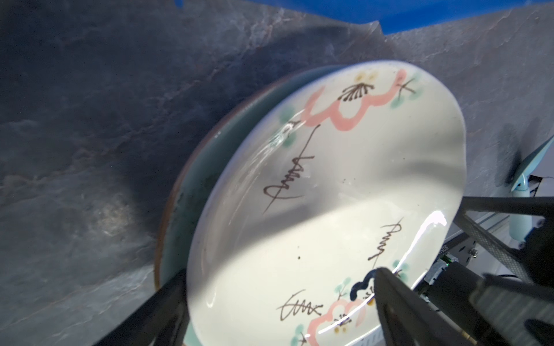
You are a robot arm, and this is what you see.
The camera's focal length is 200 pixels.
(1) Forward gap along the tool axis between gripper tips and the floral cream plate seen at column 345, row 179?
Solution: 5 cm
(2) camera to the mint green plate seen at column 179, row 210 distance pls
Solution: 8 cm
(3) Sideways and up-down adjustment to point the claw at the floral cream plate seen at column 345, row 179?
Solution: 4 cm to the right / 3 cm up
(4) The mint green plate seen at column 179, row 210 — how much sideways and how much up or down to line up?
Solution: 4 cm to the left / 4 cm up
